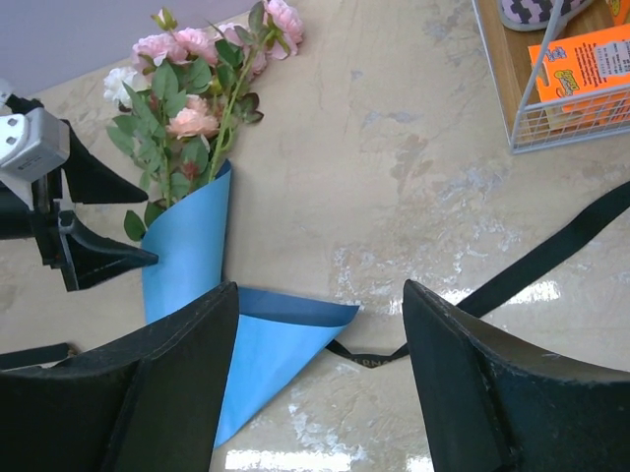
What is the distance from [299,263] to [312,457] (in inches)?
8.14

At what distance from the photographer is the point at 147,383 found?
0.07m

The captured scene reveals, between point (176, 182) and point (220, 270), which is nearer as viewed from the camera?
point (220, 270)

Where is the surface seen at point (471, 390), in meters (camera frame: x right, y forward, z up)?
(0.031, 0.080, -0.031)

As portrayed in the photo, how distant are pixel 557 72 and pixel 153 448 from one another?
41.8cm

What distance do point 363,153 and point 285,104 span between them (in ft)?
0.47

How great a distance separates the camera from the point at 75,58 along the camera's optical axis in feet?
2.21

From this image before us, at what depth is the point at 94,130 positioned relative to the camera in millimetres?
653

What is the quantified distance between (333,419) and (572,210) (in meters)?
0.32

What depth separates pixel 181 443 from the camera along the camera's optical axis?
0.294ft

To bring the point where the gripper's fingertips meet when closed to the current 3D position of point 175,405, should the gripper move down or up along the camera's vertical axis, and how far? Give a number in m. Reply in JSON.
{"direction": "down", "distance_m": 0.019}

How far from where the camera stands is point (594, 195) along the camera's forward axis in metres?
0.37

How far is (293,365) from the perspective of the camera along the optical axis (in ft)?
1.27

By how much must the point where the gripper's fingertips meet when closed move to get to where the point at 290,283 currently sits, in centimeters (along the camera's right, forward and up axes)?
(-3.6, 30.4, -3.1)

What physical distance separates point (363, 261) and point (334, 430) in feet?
0.59

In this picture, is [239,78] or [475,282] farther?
[239,78]

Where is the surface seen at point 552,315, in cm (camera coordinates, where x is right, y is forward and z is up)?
(21.2, 35.4, -6.8)

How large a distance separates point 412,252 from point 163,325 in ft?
1.14

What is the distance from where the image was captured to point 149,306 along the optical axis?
447 millimetres

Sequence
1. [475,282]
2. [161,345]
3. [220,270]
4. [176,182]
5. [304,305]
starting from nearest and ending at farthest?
[161,345]
[475,282]
[304,305]
[220,270]
[176,182]

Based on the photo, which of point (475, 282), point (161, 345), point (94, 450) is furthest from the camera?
point (475, 282)

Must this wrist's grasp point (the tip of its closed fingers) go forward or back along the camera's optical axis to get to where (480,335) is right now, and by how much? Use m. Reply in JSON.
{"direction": "back", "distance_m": 0.060}

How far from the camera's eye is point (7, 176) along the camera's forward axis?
0.28 meters

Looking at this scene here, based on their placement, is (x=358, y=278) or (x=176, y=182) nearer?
(x=358, y=278)

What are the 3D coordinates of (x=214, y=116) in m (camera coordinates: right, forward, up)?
(-0.146, 0.518, 0.169)

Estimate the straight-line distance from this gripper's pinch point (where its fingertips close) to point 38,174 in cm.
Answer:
27.2

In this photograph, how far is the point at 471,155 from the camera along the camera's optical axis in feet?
1.38
